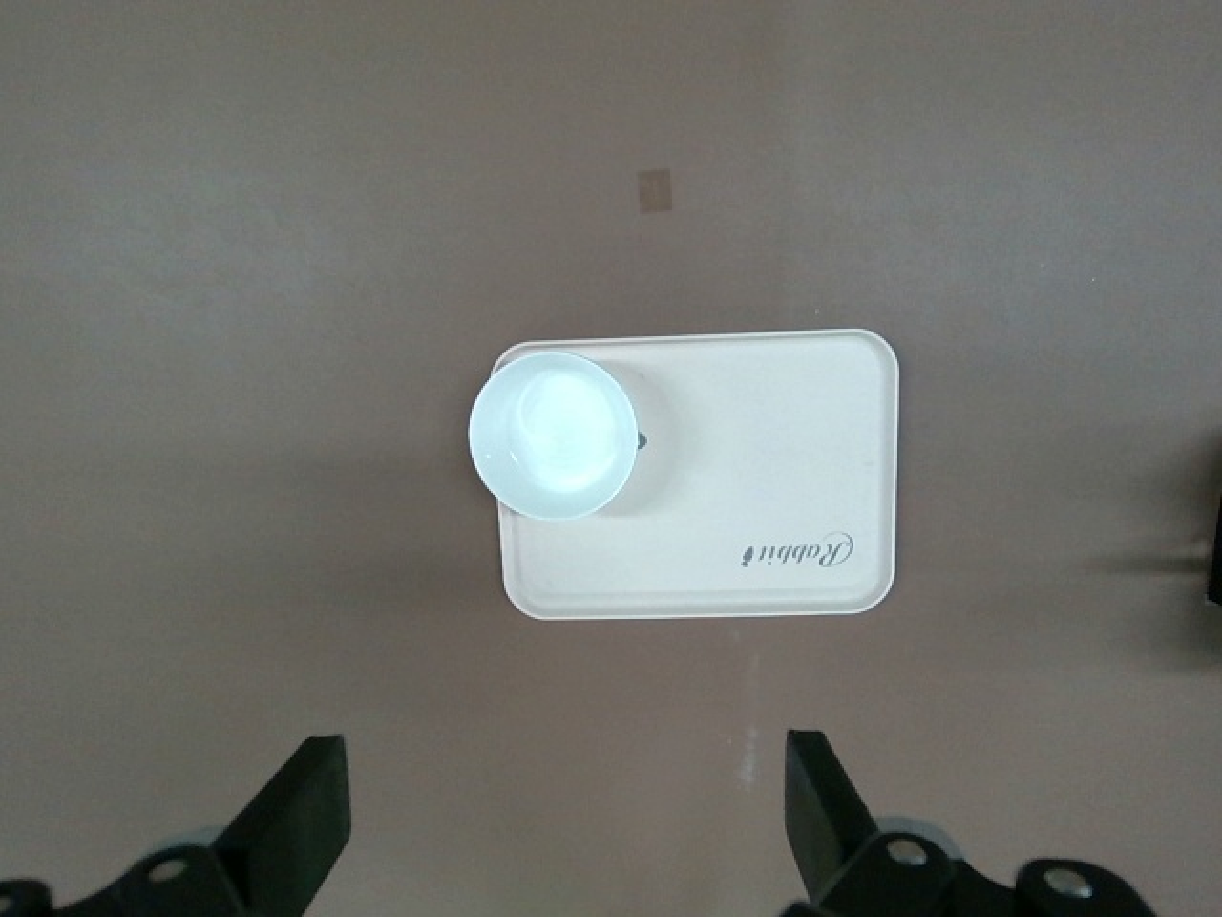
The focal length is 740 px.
the bowl grip opening:
12 centimeters.
3D distance between the tray near (766, 480) and the bowl near (554, 436):
17 centimeters.
